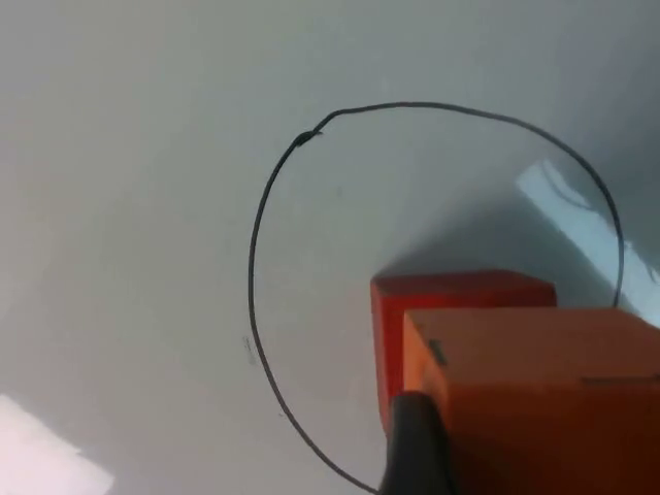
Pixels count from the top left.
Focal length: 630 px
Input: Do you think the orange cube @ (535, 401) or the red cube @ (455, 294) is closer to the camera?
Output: The nearer one is the orange cube.
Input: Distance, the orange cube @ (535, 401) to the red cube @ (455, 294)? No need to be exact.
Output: It comes to 3 inches.
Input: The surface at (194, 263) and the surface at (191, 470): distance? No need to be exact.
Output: 3 inches or so.
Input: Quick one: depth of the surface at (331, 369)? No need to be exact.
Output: Close to 9 inches.
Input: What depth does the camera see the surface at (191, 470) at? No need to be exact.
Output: About 9 inches from the camera.
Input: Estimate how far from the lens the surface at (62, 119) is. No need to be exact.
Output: Its depth is about 9 inches.
